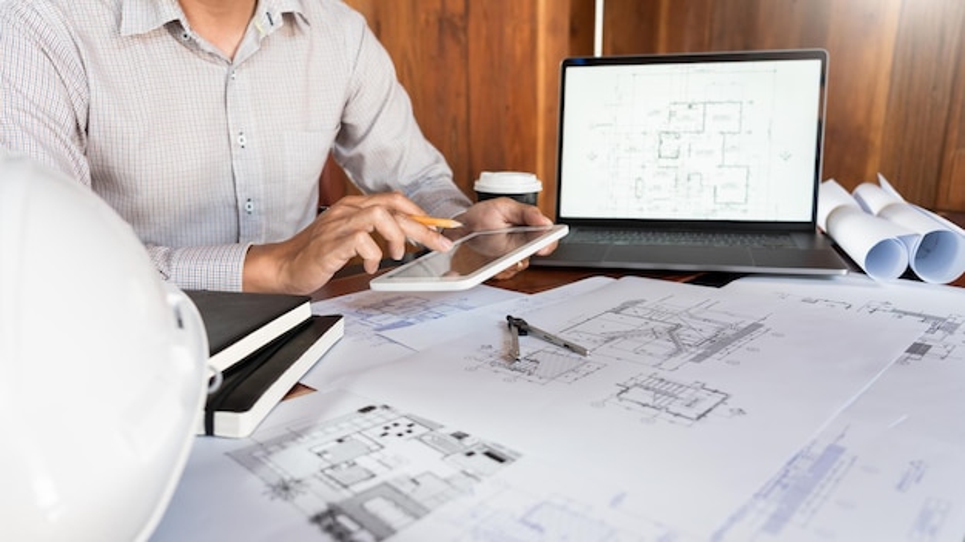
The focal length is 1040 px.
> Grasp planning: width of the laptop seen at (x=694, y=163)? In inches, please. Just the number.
13.3
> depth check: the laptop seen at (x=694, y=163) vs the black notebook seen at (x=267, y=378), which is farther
laptop
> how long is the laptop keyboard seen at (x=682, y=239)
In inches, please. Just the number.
11.1
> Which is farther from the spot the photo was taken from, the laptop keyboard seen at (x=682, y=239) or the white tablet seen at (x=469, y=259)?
laptop keyboard
